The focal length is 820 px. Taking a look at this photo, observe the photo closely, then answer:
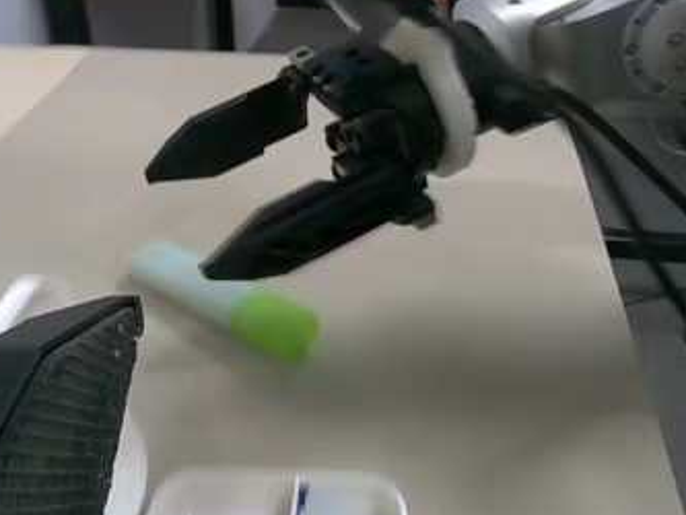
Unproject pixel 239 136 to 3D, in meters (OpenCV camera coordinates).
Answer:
(-0.044, -0.052, 0.356)

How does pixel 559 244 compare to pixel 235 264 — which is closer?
pixel 235 264

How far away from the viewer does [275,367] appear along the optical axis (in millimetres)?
368

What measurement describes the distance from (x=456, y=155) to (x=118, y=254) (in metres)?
0.23

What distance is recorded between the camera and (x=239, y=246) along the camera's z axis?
0.30 metres

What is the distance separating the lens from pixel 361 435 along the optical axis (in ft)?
1.09

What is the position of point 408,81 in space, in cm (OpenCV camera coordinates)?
(2.5, -6.5, 30.2)

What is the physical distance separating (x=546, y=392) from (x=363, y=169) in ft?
0.43

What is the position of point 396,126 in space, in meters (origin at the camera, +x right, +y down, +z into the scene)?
(0.020, -0.048, 0.301)

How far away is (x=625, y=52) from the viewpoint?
12.74 inches

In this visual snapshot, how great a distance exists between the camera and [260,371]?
0.37 m

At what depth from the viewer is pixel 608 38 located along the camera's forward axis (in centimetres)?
32.1

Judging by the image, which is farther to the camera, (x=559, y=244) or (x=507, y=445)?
(x=559, y=244)

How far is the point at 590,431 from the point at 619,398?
0.03 metres

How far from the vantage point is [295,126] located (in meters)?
0.36

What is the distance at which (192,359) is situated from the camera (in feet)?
1.23

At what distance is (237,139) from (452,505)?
0.18 meters

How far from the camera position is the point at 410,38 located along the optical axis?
0.30 m

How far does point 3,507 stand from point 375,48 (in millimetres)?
272

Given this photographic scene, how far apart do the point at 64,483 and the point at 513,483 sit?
0.849ft
